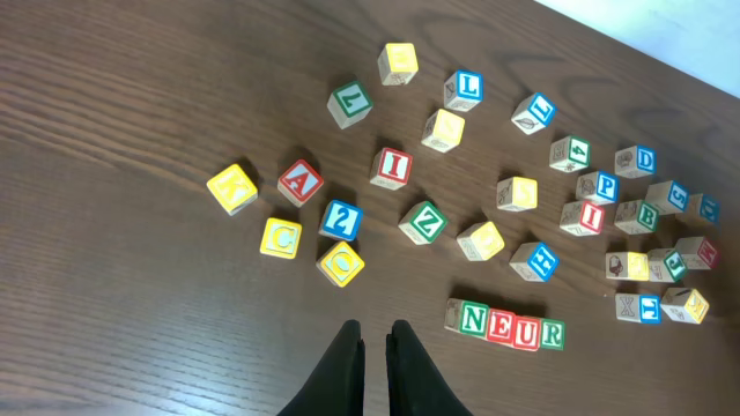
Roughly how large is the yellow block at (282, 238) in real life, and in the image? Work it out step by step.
Actual size ≈ 3.0 cm
Edges: (264, 235), (299, 242)
Size in pixels = √((299 − 264)² + (242 − 235)²) = 36 px
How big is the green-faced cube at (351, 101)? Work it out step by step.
Actual size ≈ 4.0 cm
Edges: (331, 114), (367, 93)
Size in pixels = √((367 − 331)² + (114 − 93)²) = 42 px
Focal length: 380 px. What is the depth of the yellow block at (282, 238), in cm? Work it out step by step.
Depth = focal length × actual size / size in pixels = 380 × 3.0 / 36 = 31.7 cm
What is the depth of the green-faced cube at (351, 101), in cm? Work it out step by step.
Depth = focal length × actual size / size in pixels = 380 × 4.0 / 42 = 36.2 cm
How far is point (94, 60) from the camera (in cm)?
32.3
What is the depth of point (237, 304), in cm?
32.7
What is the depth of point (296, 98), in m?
0.370
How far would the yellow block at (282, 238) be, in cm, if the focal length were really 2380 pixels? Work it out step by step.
Depth = focal length × actual size / size in pixels = 2380 × 3.0 / 36 = 198.3 cm
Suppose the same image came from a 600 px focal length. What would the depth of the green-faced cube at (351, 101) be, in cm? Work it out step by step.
Depth = focal length × actual size / size in pixels = 600 × 4.0 / 42 = 57.1 cm
